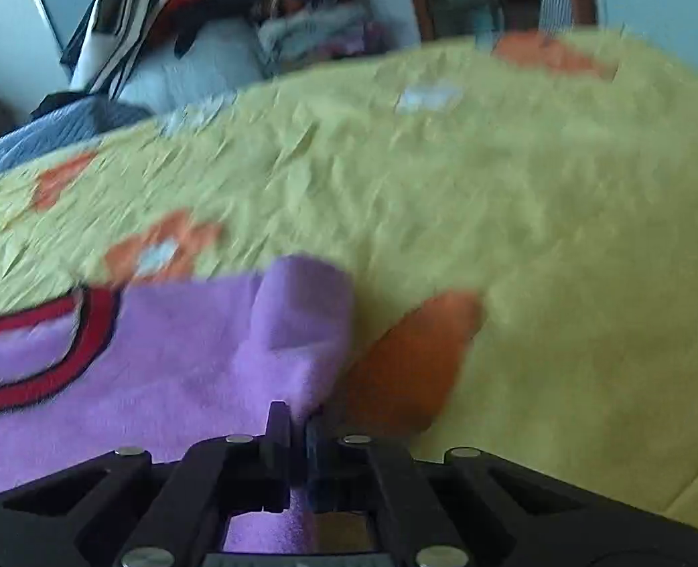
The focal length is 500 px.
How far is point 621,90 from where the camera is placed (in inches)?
14.07

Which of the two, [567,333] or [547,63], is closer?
[567,333]

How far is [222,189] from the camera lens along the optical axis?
37.8 cm

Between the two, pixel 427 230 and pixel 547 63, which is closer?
pixel 427 230

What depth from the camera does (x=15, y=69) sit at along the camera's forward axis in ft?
7.044

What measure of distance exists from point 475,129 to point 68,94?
78.64 inches

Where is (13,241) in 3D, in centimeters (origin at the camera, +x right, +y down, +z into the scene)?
(-34.2, -4.6, 43.0)

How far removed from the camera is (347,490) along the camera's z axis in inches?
3.62

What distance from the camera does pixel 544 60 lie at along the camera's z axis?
1.461ft

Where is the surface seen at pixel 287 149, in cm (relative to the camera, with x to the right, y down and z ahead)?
(-5.0, -11.2, 40.6)

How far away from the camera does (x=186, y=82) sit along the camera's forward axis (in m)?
1.697

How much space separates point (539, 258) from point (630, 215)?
0.217 ft

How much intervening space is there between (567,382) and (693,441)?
5.8 centimetres

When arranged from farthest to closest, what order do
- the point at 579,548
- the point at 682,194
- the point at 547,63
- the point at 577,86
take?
the point at 547,63 → the point at 577,86 → the point at 682,194 → the point at 579,548

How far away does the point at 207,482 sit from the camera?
0.075 metres

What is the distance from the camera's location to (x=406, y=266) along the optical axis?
0.256 metres

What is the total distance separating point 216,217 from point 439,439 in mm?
237

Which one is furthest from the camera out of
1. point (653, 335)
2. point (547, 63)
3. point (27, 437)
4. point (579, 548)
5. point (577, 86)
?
point (547, 63)

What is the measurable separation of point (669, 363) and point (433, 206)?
0.537 ft

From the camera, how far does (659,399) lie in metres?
0.161

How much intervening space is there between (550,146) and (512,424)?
0.215 metres

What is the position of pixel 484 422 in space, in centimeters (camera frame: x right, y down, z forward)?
(5.1, 5.1, 17.7)
